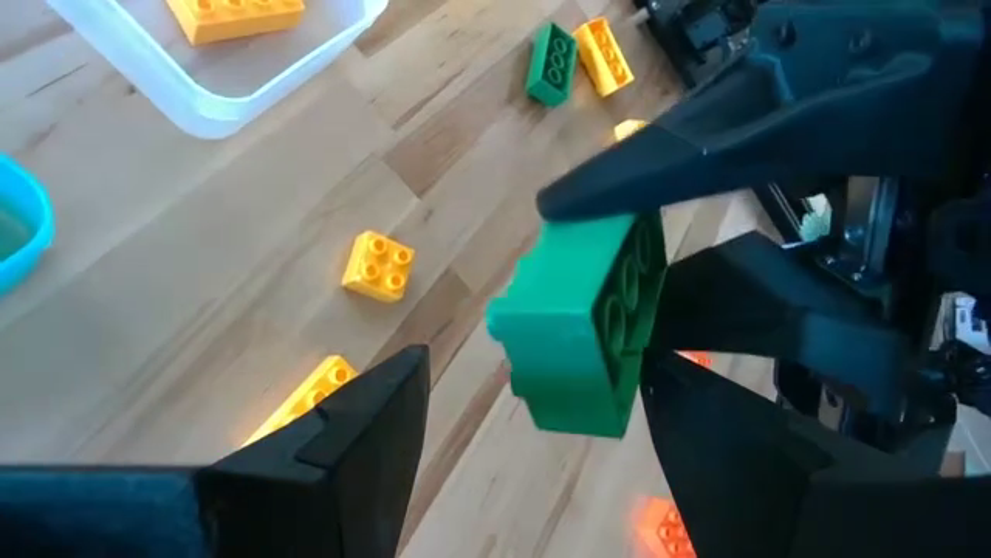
In image terms, is the yellow block at (x=600, y=53) left of the end effector?
(A) Yes
(B) No
Answer: (B) No
Measure the sideways offset of the green block at (x=555, y=45) from the jaws.
(A) right 3.6 cm
(B) left 3.6 cm
Answer: (A) right 3.6 cm
Could you work out how far sideways the hand has to go to line up with the yellow brick at (x=380, y=262)?
(A) left 8.2 cm
(B) right 8.2 cm
Answer: (A) left 8.2 cm
vertical offset, wrist-cam image, gripper line to the yellow block at (x=600, y=53)
(A) down 9.7 cm
(B) up 9.7 cm
Answer: (B) up 9.7 cm
In the gripper frame, how far must I translate up or down so I'm aligned with the green block at (x=555, y=45)?
(A) down 10.0 cm
(B) up 10.0 cm
Answer: (B) up 10.0 cm
